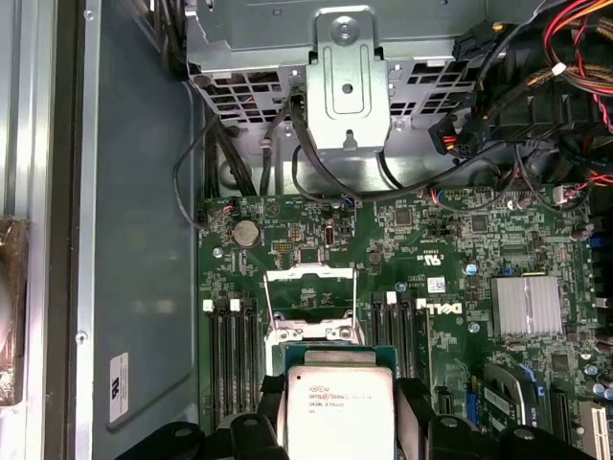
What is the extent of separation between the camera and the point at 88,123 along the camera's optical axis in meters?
0.157

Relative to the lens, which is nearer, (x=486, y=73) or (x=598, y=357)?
(x=486, y=73)

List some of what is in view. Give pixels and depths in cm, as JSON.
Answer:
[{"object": "cpu cover", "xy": [330, 272], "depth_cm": 29.4}]

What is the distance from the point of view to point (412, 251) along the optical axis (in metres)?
0.292

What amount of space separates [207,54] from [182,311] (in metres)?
0.174

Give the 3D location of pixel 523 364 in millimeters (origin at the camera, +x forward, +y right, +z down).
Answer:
(281, 162, 97)

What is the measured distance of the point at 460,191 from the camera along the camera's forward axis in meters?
0.294

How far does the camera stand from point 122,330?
0.627ft

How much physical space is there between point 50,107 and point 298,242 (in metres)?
0.184

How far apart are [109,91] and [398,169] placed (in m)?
0.217

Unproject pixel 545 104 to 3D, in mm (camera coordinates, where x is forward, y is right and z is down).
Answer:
(221, 141, -77)

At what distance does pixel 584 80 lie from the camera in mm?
190

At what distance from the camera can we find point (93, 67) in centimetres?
16.0

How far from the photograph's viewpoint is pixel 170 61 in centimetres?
24.5

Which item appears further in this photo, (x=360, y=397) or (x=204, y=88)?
(x=204, y=88)

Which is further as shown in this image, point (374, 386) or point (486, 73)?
point (486, 73)

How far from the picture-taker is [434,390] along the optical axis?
0.282 meters

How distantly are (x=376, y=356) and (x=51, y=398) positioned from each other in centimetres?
12.9
